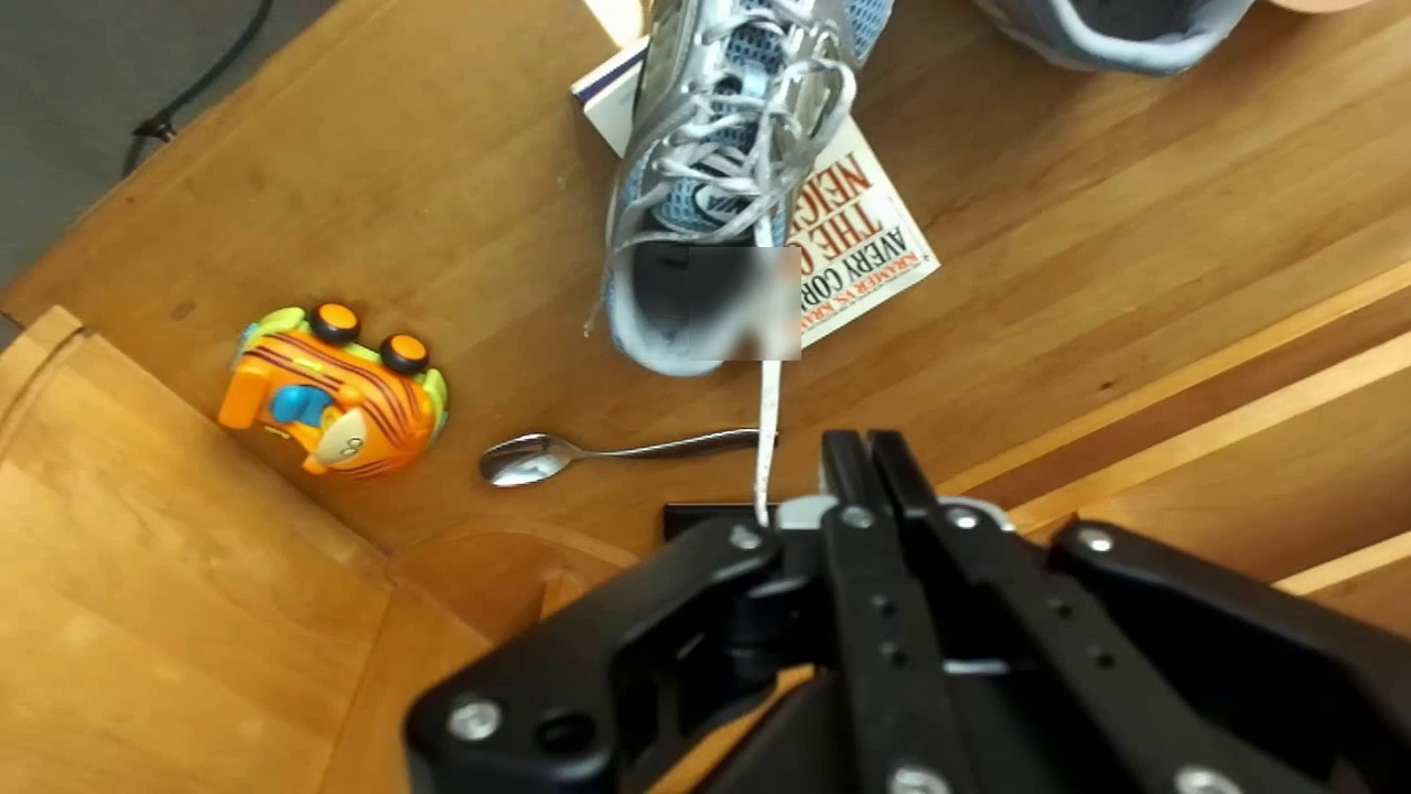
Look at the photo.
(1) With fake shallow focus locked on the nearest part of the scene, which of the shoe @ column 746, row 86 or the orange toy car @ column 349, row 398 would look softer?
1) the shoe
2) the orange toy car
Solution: 2) the orange toy car
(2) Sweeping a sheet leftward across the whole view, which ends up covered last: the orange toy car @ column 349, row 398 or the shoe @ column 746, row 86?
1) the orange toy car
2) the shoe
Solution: 1) the orange toy car
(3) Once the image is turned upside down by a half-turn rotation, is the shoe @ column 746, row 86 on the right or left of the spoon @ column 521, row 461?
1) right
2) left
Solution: 2) left
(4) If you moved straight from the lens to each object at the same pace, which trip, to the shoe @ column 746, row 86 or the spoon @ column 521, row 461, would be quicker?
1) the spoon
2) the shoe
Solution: 2) the shoe
